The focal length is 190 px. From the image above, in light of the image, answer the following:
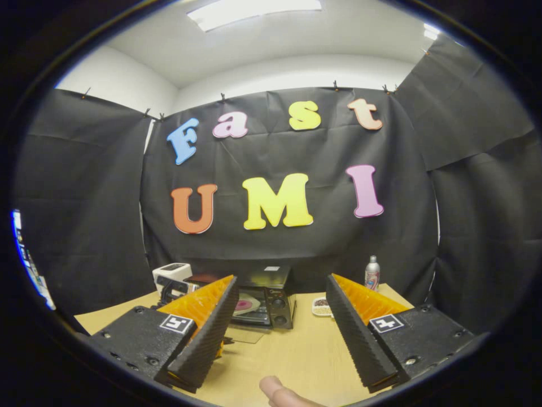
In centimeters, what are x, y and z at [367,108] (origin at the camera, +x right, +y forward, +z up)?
(62.2, 91.9, 71.1)

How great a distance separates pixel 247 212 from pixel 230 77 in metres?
1.769

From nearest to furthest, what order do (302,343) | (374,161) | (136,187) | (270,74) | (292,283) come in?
(302,343) < (292,283) < (374,161) < (136,187) < (270,74)

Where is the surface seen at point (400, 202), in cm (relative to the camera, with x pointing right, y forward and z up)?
(71.6, 83.2, 1.3)

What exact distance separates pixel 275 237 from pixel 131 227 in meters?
0.937

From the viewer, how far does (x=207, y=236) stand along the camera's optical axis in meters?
0.982

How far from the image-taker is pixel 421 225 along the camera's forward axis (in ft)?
2.520

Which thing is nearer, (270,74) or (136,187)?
(136,187)

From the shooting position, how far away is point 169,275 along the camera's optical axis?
2.113 feet

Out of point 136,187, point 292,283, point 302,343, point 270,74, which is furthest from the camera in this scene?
point 270,74

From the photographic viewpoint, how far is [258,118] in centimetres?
104.7

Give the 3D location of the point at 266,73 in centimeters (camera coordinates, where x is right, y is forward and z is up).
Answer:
(-7.5, 143.9, 154.1)

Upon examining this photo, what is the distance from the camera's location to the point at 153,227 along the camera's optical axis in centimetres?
100.6

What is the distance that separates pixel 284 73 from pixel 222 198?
61.35 inches

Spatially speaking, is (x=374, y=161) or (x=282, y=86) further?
(x=282, y=86)

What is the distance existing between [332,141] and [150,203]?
4.037 feet

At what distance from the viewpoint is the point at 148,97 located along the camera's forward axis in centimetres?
131.2

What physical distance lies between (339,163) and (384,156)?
0.918ft

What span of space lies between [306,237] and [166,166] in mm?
1030

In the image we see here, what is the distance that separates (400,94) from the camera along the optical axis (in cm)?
78.8

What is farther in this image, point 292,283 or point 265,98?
point 265,98

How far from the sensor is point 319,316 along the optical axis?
50.9 centimetres

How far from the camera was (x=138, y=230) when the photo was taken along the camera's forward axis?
0.964m
